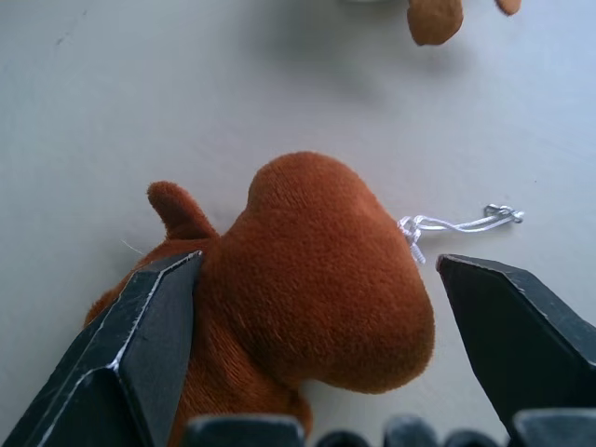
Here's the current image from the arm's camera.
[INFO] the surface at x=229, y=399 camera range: 3.4 inches.
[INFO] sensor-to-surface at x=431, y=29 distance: 5.7 inches.
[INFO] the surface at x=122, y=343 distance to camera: 2.4 inches.
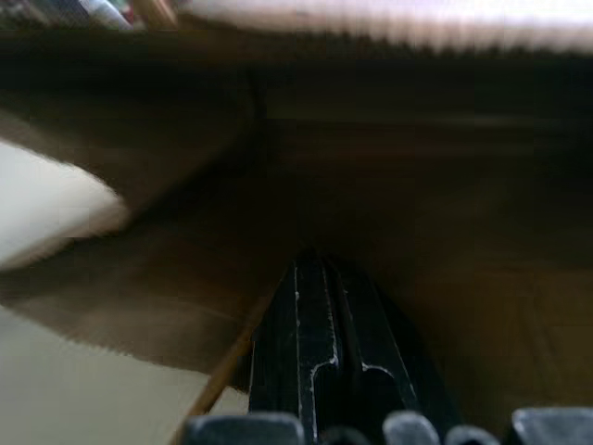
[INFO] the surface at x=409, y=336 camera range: 2.6 inches.
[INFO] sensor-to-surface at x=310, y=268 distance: 3.0 inches.
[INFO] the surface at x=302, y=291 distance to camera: 2.8 inches.
